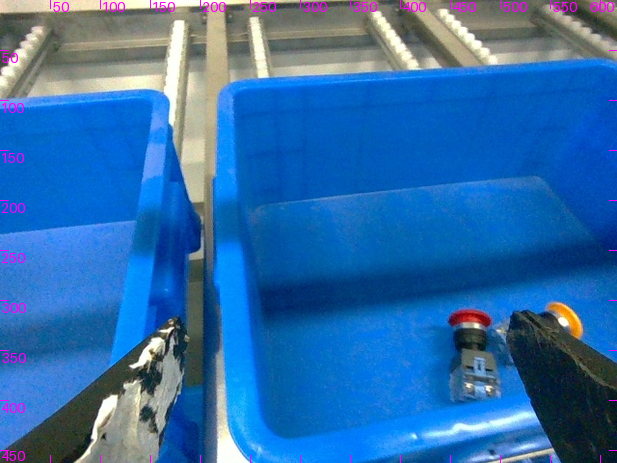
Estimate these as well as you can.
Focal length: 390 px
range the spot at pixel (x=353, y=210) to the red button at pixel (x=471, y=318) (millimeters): 188
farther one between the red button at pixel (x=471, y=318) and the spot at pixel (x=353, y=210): spot at pixel (x=353, y=210)
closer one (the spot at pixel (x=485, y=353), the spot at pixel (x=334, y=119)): spot at pixel (x=485, y=353)
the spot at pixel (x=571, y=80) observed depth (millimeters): 416
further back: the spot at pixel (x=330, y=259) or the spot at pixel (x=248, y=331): spot at pixel (x=330, y=259)
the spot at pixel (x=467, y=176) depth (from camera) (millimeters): 505
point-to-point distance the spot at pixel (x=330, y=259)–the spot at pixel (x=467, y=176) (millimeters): 217
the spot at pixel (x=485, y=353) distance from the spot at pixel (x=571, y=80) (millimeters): 307
